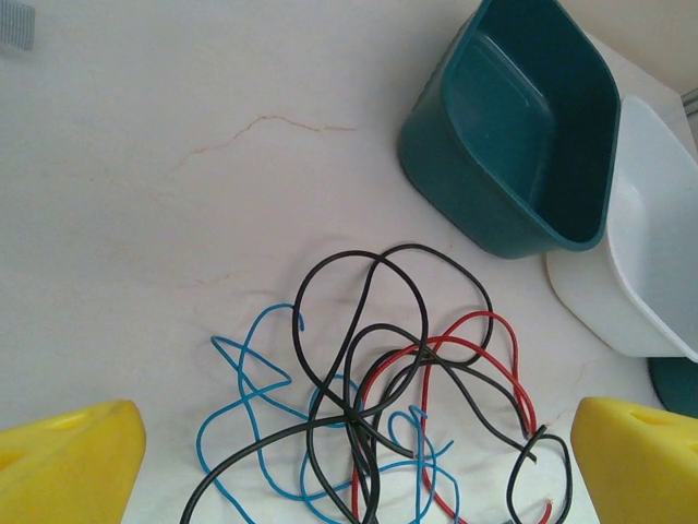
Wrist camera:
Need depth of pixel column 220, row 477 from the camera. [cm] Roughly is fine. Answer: ~19 centimetres
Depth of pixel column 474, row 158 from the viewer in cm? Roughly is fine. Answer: ~25 centimetres
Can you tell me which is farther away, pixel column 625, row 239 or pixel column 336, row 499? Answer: Pixel column 625, row 239
